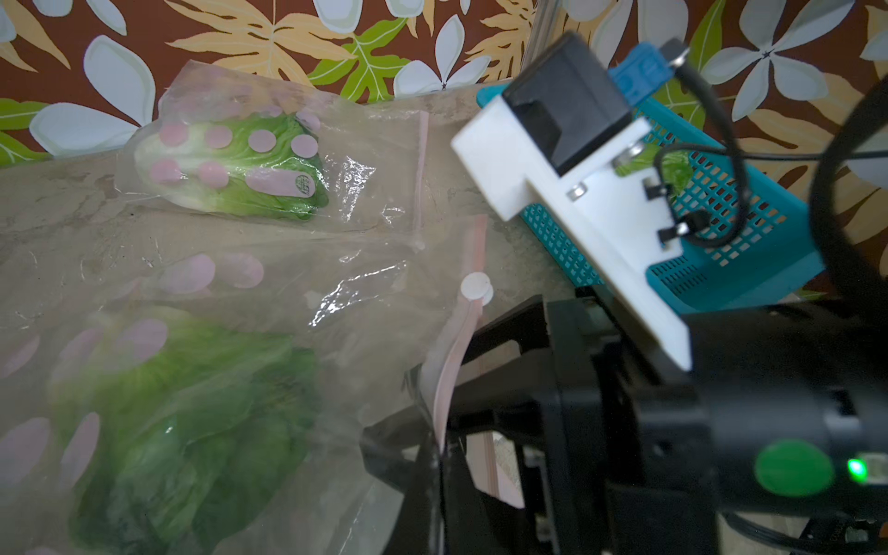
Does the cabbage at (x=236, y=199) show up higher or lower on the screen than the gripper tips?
Higher

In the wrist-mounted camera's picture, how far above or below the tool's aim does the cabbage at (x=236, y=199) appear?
5mm up

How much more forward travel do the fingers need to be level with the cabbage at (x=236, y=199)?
Around 267mm

